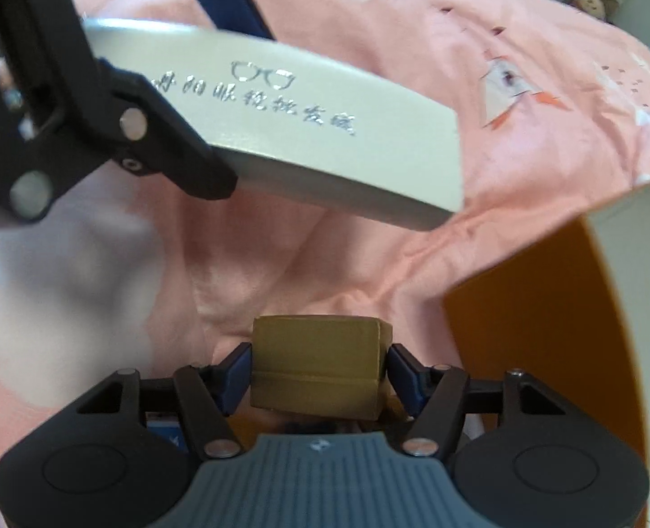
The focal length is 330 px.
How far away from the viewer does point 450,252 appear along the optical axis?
0.240 meters

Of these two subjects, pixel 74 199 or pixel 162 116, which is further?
pixel 74 199

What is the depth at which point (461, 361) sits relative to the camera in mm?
199

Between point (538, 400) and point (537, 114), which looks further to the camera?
point (537, 114)

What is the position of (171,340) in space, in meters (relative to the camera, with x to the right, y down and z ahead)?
(-0.084, 0.041, 0.168)

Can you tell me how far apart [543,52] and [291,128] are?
41.6 cm

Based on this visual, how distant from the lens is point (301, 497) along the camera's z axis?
0.043m

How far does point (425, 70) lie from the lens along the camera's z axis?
24.5cm

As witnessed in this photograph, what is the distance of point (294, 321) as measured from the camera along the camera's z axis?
123 millimetres

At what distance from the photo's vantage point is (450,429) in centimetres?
6.2

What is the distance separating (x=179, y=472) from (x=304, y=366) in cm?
7.5

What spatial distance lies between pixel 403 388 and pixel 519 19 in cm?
49.8

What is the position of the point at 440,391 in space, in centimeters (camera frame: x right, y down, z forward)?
(3.0, 3.3, 7.9)

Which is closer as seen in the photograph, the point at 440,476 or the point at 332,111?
the point at 440,476

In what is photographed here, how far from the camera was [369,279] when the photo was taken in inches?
8.68

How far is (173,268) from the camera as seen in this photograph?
0.567 ft

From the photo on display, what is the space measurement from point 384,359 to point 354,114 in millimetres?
91

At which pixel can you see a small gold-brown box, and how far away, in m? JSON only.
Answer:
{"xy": [319, 364], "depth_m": 0.118}
